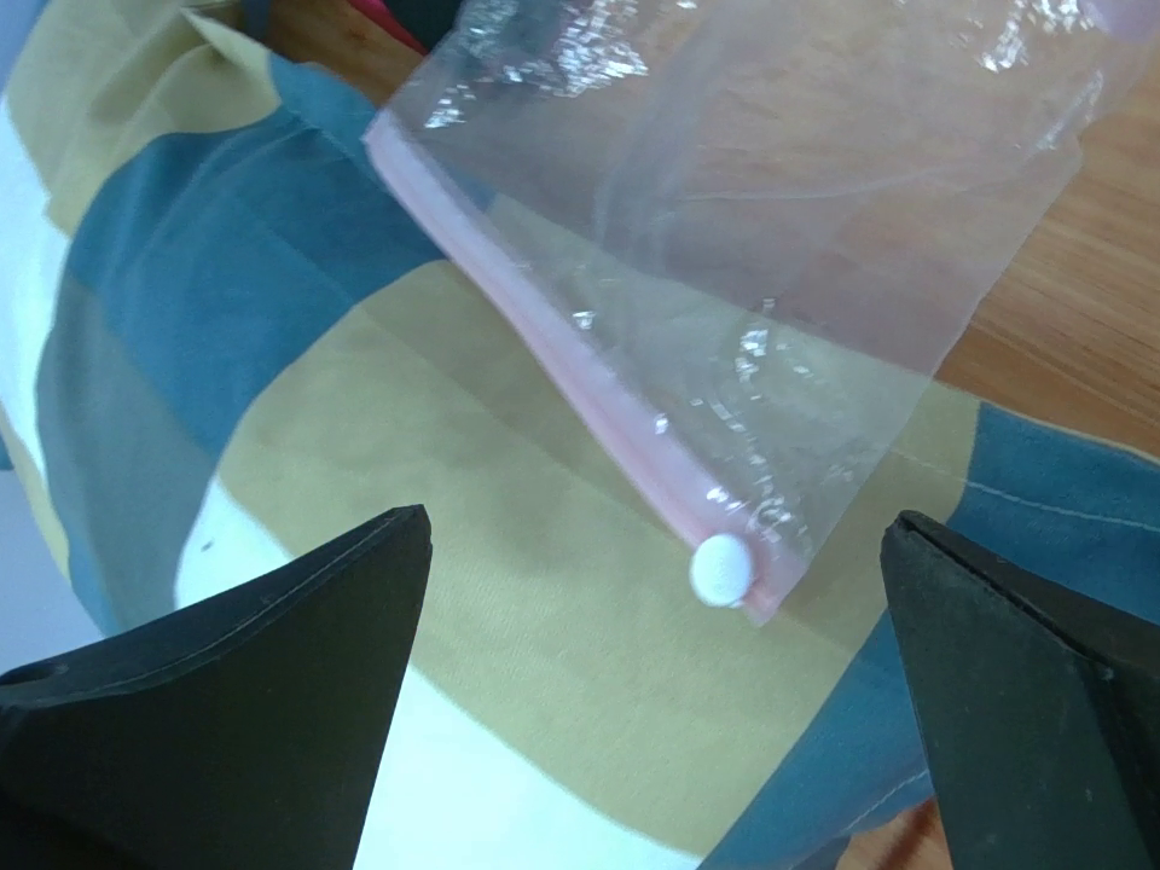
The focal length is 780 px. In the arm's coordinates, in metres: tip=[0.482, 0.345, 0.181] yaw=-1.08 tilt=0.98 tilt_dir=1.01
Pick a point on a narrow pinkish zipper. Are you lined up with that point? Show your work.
Narrow pinkish zipper: at (672, 481)
Going straight down, the gripper lands at: (778, 489)
Error right in the image ≈ -0.025 m
Error up in the image ≈ 0.001 m
Image right, in the arm's axes = (cos(yaw), sin(yaw)) = (cos(-1.08), sin(-1.08)) = (0.471, -0.882)
Image up, in the arm's axes = (-sin(yaw), cos(yaw)) = (0.882, 0.471)
Move = error right * image right + error up * image up = -0.025 * (0.471, -0.882) + 0.001 * (0.882, 0.471) = (-0.011, 0.023) m
Goal = tip + move = (0.482, 0.345) + (-0.011, 0.023) = (0.471, 0.368) m
Length of the move = sqrt((-0.011)^2 + 0.023^2) = 0.025 m
Lined up (within 0.02 m)? 0.025 >= 0.02, so no
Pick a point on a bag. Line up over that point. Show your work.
Bag: at (731, 185)
Going straight down, the gripper lands at: (778, 489)
Error right in the image ≈ -0.064 m
Error up in the image ≈ 0.097 m
Image right, in the arm's axes = (cos(yaw), sin(yaw)) = (cos(-1.08), sin(-1.08)) = (0.471, -0.882)
Image up, in the arm's axes = (-sin(yaw), cos(yaw)) = (0.882, 0.471)
Move = error right * image right + error up * image up = -0.064 * (0.471, -0.882) + 0.097 * (0.882, 0.471) = (0.055, 0.102) m
Goal = tip + move = (0.482, 0.345) + (0.055, 0.102) = (0.537, 0.447) m
Length of the move = sqrt(0.055^2 + 0.102^2) = 0.116 m
Lined up to begin with (within 0.02 m)? 0.116 >= 0.02, so no
